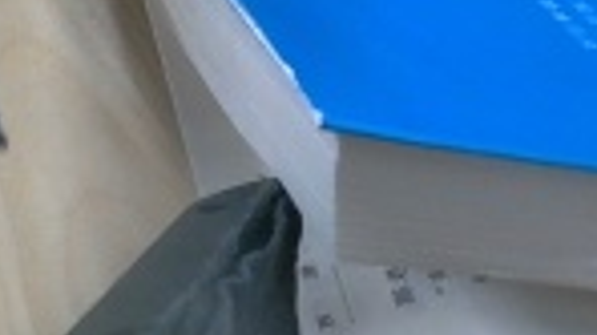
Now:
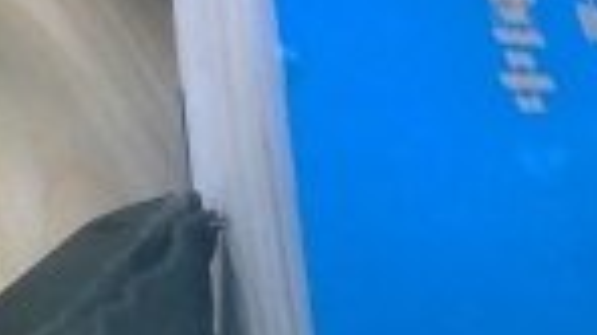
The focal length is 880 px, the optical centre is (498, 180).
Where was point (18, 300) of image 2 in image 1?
on the gripper
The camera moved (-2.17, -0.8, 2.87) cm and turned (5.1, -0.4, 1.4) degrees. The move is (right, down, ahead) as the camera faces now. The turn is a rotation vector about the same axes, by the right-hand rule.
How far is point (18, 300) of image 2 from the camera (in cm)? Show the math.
Match in image 1: it moves with the camera, so can't triangulate
Depth ≈ 6.6 cm
